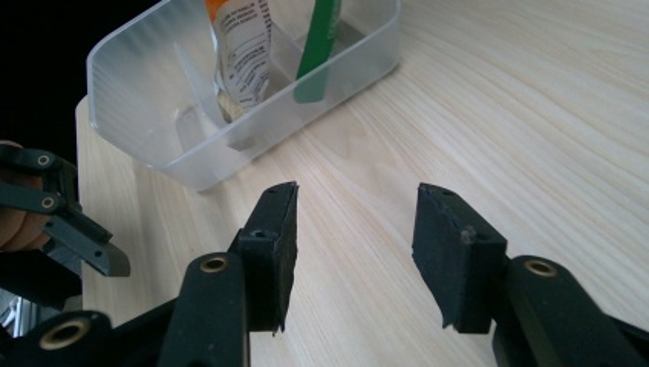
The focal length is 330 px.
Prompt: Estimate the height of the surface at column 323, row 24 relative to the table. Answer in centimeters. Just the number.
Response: 8.2

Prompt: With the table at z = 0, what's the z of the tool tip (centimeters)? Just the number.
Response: 10.2

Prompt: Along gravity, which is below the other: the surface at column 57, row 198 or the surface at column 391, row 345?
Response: surface at column 391, row 345

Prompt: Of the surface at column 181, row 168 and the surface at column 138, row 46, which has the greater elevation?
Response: surface at column 138, row 46

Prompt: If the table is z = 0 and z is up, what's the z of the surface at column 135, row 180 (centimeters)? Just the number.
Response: 0.0

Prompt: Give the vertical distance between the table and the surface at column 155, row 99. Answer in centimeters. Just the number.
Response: 3.2

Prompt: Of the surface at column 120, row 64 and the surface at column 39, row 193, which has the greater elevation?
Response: surface at column 39, row 193

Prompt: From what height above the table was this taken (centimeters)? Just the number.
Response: 19.9

